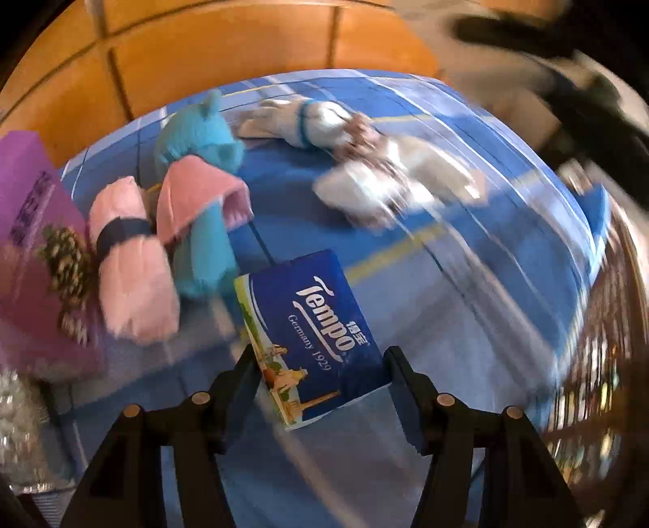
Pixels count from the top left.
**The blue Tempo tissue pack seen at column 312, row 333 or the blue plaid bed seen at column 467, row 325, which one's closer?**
the blue Tempo tissue pack

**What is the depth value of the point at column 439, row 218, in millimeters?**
168 millimetres

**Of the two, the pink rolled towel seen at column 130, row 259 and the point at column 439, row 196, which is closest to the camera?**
the pink rolled towel seen at column 130, row 259

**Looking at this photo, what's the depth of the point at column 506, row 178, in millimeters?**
221 millimetres

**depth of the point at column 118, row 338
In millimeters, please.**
107 millimetres

